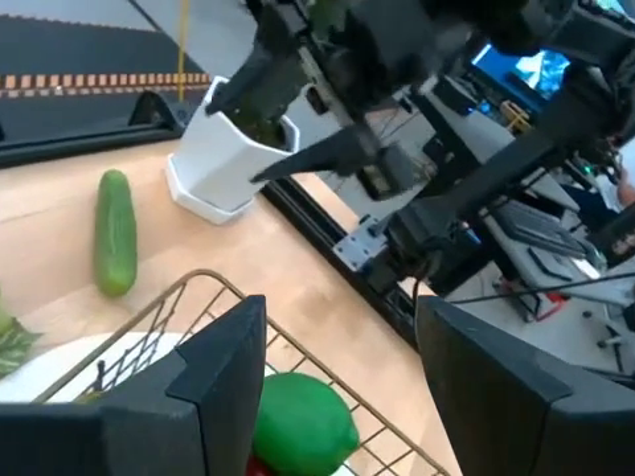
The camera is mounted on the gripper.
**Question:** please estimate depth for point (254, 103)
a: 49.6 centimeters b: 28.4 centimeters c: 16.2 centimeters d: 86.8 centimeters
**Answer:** a

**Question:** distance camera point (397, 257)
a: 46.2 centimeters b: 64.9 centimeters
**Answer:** b

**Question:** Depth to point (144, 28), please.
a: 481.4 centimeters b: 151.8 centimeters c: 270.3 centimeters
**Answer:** c

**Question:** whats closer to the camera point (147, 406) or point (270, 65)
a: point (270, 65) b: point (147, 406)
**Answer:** b

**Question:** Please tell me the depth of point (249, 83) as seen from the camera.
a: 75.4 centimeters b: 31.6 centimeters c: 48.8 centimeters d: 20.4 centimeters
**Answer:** c

